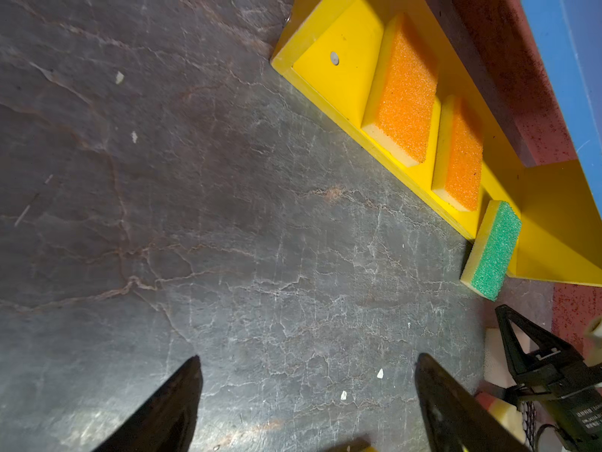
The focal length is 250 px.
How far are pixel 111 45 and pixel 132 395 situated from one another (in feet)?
0.563

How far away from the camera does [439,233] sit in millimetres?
313

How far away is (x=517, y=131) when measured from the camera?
49.2 cm

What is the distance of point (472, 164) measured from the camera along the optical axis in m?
0.298

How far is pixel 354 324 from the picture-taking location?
22.6 cm

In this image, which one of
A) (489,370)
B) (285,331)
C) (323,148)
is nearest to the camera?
(285,331)

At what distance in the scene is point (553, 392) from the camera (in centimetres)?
26.2

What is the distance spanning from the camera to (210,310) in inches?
6.26

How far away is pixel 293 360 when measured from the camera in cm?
19.0

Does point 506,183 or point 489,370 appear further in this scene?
point 506,183

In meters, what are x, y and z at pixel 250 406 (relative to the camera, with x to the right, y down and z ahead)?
(-0.033, 0.113, 0.171)

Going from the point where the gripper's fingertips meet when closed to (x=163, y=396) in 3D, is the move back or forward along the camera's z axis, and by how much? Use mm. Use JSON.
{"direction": "back", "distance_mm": 19}

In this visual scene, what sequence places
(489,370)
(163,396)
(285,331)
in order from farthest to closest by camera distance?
(489,370) → (285,331) → (163,396)

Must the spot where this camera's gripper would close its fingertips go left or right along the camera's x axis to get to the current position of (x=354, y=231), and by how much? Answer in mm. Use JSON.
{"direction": "right", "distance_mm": 47}

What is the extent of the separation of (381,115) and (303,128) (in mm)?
67

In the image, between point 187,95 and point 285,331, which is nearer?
point 187,95

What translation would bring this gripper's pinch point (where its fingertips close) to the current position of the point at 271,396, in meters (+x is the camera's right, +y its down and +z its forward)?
(-0.023, 0.062, 0.086)

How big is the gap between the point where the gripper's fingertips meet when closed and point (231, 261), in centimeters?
9.2

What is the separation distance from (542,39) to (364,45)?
0.142 m

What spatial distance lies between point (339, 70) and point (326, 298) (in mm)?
177

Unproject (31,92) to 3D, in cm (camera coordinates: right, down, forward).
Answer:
(-12.3, -5.7, 11.9)

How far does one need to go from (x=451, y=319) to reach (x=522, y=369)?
3.69 inches

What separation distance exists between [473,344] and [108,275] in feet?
1.419

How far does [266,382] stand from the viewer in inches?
7.01

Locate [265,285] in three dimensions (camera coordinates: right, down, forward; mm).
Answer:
(-25, 39, 180)

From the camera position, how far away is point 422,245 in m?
0.291

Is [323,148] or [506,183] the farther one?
[506,183]
